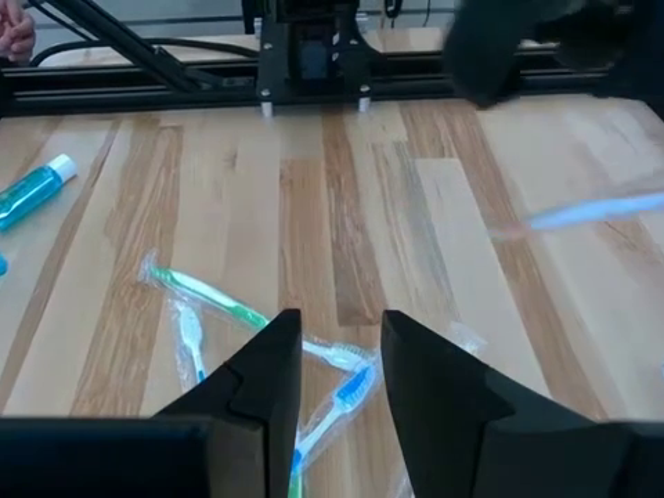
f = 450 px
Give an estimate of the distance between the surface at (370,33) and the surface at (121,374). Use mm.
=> 530
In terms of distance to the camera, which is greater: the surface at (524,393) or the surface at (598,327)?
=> surface at (598,327)
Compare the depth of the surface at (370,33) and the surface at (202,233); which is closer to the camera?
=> surface at (202,233)
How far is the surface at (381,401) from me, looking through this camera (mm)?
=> 288
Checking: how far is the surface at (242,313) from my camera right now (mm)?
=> 321
